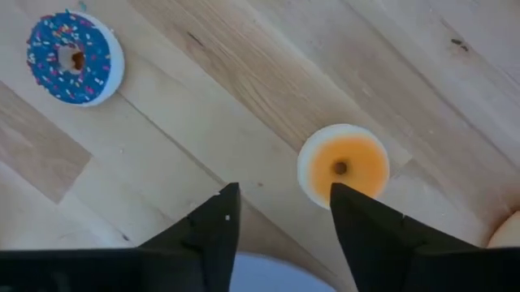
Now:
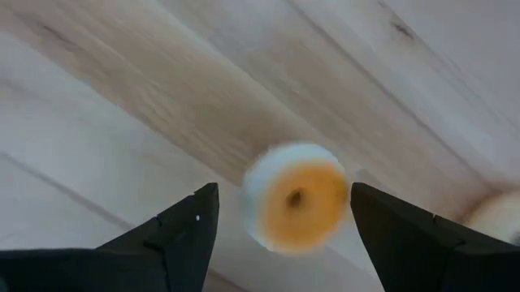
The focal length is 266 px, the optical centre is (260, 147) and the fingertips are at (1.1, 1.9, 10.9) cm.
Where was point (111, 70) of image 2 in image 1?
[229, 66]
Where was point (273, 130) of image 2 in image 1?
[340, 118]
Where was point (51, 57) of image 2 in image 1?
[191, 55]
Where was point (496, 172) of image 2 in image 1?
out of view
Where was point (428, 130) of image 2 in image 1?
[479, 132]
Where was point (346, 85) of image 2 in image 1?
[407, 89]
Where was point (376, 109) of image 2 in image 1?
[431, 110]
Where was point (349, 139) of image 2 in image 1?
[405, 134]
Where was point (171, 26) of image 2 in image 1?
[276, 38]
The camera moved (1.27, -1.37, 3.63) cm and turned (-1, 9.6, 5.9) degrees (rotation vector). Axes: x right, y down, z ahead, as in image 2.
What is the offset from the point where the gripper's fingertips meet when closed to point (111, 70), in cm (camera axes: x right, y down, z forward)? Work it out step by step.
Same point in image 1: (229, 66)
Lens distortion: small
Corrected for the turn = (229, 66) rotated by (1, -9.6, -5.9) degrees = (173, 64)
Disparity in x = 173 - 111 = 62 px
Pixels from centre = 173 - 260 = -87 px
Depth = (focal length × move right - pixels from centre × move ahead) / disparity = (266 × 1.27 - (-87) × 3.63) / 62 = (337.82 - (-315.81)) / 62 = 653.63 / 62 = 10.5 cm
Right of the camera = (x - centre x) × depth / focal length = (111 - 260) × 10.5 / 266 = -5.9 cm
Down from the camera = (y - centre y) × depth / focal length = (70 - 147) × 10.5 / 266 = -3.0 cm
From the fingertips = (right, down, depth) - fingertips = (-5.9, -3.0, 10.5) - (1.1, 1.9, 10.9) = (-7.0, -4.9, -0.4) cm
Between the fingers? no
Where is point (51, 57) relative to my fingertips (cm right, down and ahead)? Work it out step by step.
Same point in image 1: (191, 55)
Lens distortion: small
Corrected for the turn = (191, 55) rotated by (1, -9.6, -5.9) degrees = (130, 54)
Disparity in x = 130 - 51 = 79 px
Pixels from centre = 130 - 260 = -130 px
Depth = (focal length × move right - pixels from centre × move ahead) / disparity = (266 × 1.27 - (-130) × 3.63) / 79 = (337.82 - (-471.9)) / 79 = 809.72 / 79 = 10.2 cm
Right of the camera ≈ -8.1 cm
Down from the camera ≈ -3.6 cm
From the fingertips = (right, down, depth) - fingertips = (-8.1, -3.6, 10.2) - (1.1, 1.9, 10.9) = (-9.2, -5.5, -0.7) cm
Between the fingers? no
